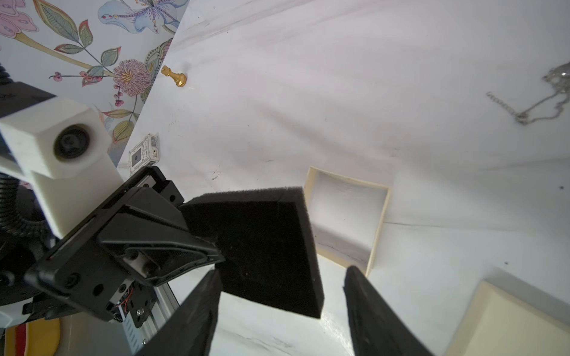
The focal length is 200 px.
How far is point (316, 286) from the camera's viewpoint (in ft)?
0.37

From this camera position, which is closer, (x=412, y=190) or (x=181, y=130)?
(x=412, y=190)

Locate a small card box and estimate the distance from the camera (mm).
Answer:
(143, 151), 453 mm

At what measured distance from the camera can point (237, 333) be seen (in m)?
0.29

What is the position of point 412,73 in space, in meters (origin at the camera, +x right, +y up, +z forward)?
(0.145, 0.111, 0.230)

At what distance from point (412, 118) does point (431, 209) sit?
0.09 metres

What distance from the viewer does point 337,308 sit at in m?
0.23

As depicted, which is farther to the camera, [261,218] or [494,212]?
[494,212]

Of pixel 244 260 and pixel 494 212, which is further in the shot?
pixel 494 212

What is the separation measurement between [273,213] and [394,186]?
0.17 meters

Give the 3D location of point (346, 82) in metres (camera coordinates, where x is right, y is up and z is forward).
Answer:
(0.081, 0.119, 0.266)

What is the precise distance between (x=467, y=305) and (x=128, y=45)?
0.76 meters

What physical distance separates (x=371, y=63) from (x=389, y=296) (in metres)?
0.25

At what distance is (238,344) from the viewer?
0.28 m

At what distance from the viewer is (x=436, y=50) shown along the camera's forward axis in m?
0.22

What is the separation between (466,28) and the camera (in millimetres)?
212

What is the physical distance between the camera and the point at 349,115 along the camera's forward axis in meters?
0.26

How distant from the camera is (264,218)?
102mm
